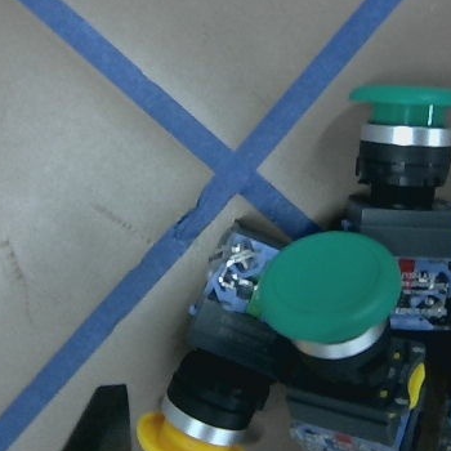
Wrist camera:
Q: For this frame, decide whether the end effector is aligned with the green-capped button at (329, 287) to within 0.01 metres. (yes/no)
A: No
